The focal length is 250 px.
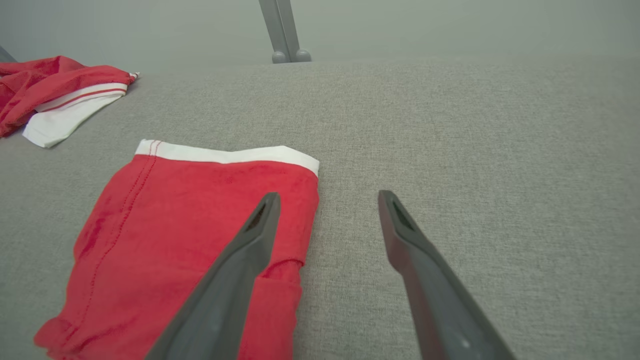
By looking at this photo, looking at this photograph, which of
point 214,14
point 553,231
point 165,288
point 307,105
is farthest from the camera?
point 214,14

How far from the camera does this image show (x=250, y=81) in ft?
1.108

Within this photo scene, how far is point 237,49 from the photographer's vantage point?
0.662 metres

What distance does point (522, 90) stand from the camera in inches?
10.05

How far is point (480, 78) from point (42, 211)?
500 millimetres

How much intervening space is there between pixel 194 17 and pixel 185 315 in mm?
757

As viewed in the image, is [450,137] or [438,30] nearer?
[450,137]

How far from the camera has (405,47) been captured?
58.3 centimetres

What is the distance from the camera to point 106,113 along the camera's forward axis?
33.9cm

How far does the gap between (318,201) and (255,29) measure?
0.593 metres

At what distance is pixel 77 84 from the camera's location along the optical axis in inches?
14.04

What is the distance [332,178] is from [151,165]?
0.483ft

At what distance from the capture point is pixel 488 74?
282 millimetres

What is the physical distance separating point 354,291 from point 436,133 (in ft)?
0.527

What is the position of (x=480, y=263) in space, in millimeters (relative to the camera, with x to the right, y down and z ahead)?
(107, 56, 162)

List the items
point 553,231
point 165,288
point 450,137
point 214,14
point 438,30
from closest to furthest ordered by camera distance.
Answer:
point 165,288, point 553,231, point 450,137, point 438,30, point 214,14

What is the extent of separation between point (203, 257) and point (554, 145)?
294 millimetres

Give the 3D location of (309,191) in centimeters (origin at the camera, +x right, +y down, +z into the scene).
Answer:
(-0.7, 1.0, 18.5)

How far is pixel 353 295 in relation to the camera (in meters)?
0.162

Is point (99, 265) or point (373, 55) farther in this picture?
point (373, 55)

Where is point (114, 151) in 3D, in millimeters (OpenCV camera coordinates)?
(-237, -32, 280)

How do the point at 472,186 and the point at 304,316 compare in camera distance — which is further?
the point at 472,186

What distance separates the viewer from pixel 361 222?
0.188 meters
